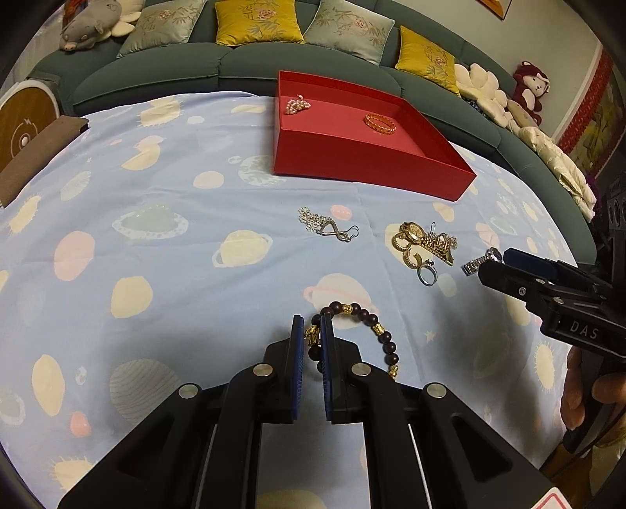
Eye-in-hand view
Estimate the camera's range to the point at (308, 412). Depth: 119 mm.
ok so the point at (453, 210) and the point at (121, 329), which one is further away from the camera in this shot Probably the point at (453, 210).
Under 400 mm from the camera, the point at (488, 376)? Yes.
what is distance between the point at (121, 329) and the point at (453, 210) 350 mm
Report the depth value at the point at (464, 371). Maybe 152 mm.
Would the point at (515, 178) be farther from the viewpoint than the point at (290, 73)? Yes.
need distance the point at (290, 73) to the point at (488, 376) They're about 472 mm apart.
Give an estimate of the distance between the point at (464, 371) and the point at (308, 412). 127 mm
